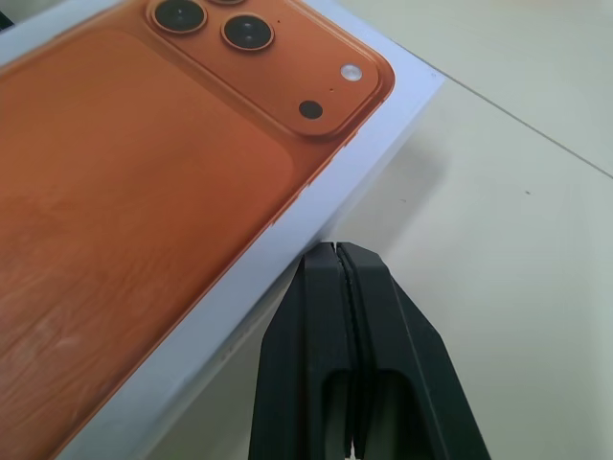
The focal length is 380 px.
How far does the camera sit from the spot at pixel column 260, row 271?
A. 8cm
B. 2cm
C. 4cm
A.
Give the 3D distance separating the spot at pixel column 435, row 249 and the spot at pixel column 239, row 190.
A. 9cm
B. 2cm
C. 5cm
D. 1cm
A.
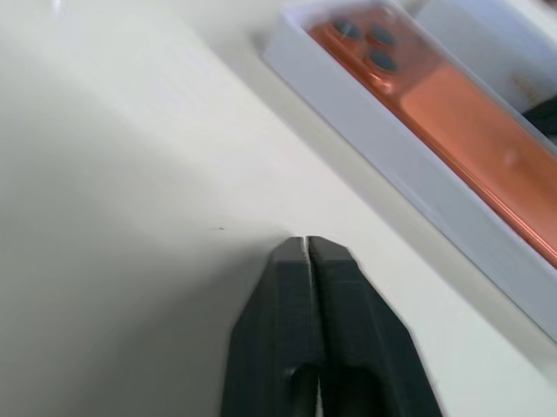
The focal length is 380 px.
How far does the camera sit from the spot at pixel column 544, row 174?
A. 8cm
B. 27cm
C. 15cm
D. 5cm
C.
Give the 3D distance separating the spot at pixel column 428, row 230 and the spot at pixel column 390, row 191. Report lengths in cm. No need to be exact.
2cm
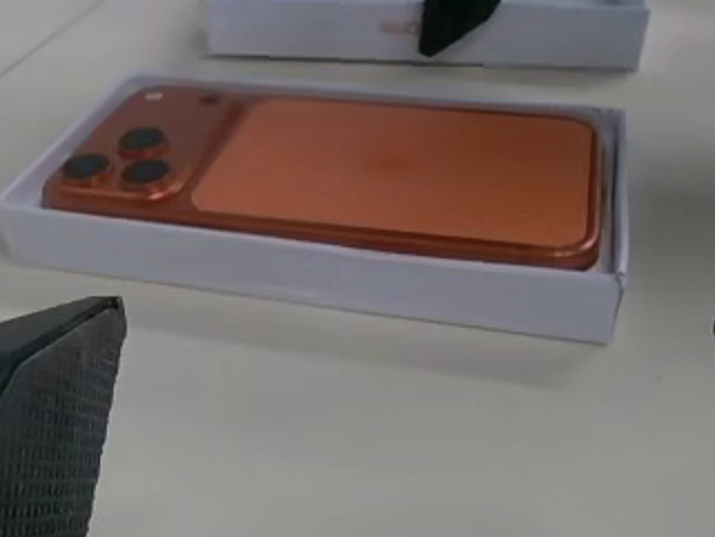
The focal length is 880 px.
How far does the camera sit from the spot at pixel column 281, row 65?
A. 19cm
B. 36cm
B.
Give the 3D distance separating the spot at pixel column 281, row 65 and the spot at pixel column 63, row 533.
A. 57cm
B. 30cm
B.
